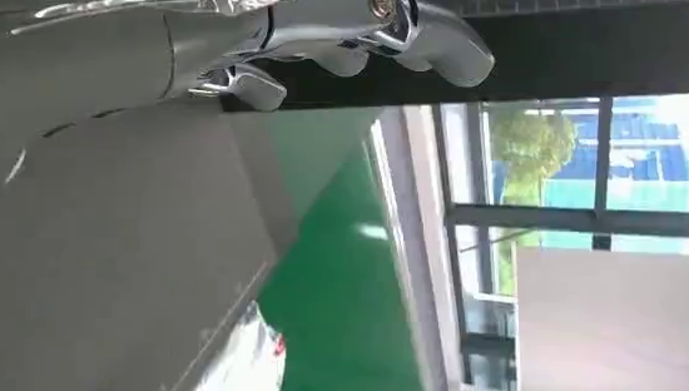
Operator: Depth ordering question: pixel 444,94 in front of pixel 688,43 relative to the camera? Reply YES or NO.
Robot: NO
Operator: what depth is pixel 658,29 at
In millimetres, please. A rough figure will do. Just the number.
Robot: 234
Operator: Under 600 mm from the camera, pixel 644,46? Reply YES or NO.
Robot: YES
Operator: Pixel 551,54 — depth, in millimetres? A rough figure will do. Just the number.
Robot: 259
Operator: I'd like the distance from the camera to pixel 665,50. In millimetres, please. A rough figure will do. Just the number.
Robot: 236
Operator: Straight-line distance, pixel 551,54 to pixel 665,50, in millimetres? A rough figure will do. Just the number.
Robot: 49
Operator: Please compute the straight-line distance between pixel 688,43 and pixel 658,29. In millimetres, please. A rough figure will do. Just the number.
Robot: 14
